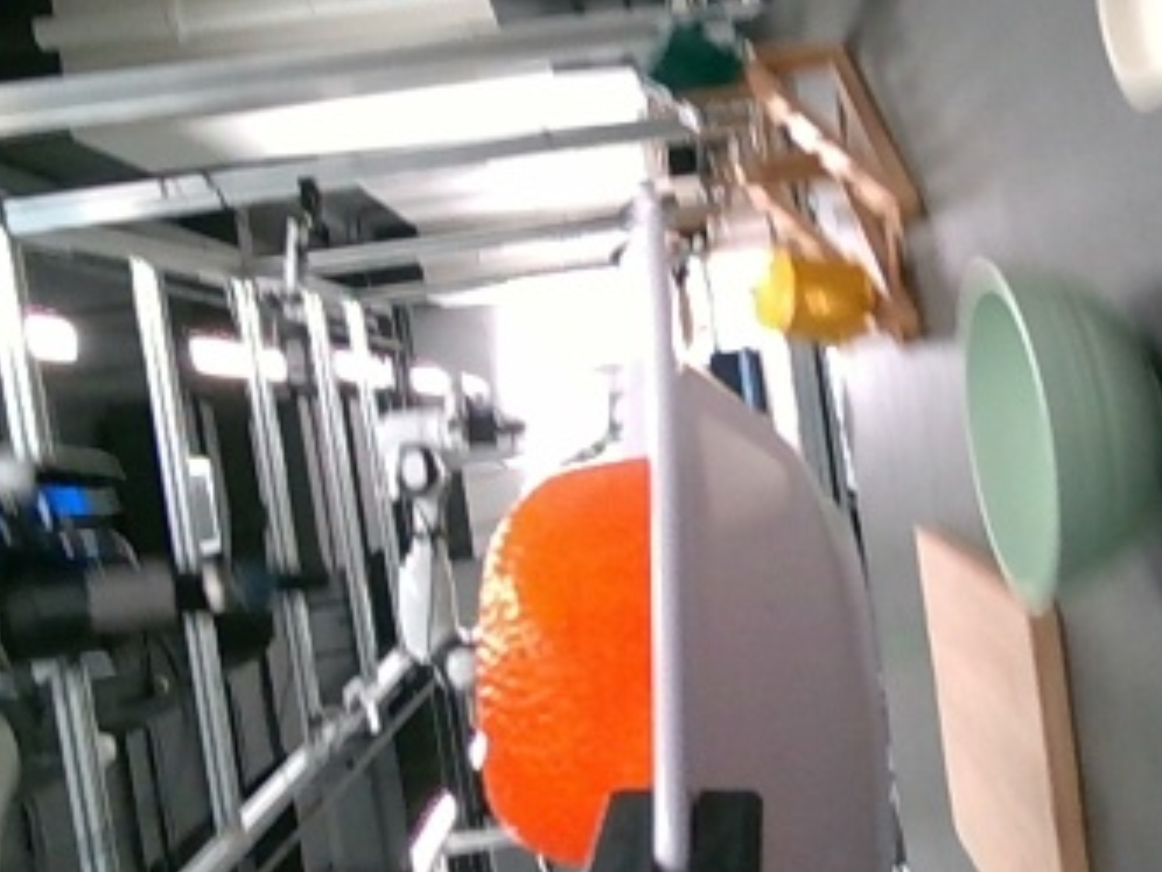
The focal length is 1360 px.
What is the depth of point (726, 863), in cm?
14.0
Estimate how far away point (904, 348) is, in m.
1.062
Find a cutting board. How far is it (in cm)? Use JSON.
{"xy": [995, 653], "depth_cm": 80.6}
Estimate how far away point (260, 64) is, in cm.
141.4
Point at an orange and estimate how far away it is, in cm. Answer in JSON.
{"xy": [568, 562], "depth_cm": 19.5}
